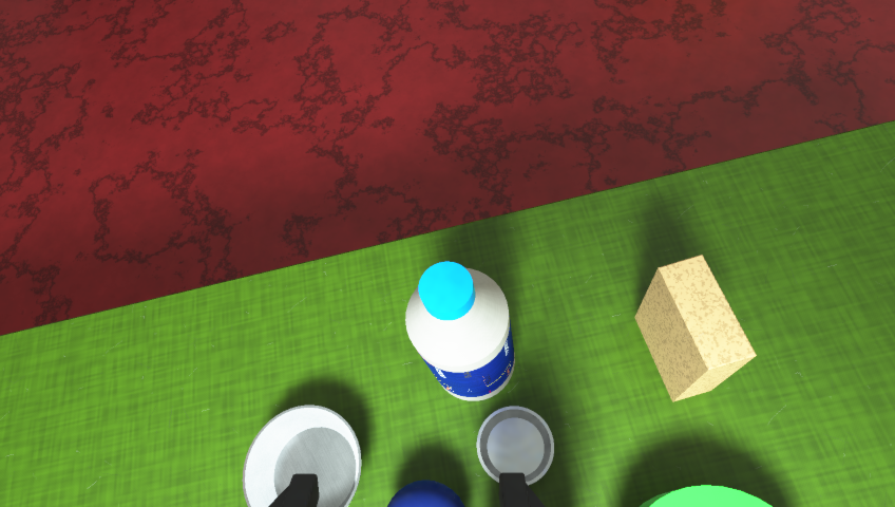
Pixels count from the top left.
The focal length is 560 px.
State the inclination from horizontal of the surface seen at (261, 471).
Around 68°.
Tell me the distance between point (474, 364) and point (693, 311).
Around 13.5 centimeters.
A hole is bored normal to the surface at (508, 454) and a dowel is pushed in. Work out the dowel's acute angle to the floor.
Around 90°.
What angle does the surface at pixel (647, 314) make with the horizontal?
Around 90°.
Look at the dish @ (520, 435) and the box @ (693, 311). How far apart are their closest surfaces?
Around 9.0 centimeters.
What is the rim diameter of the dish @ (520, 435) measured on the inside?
Around 5.0 centimeters.
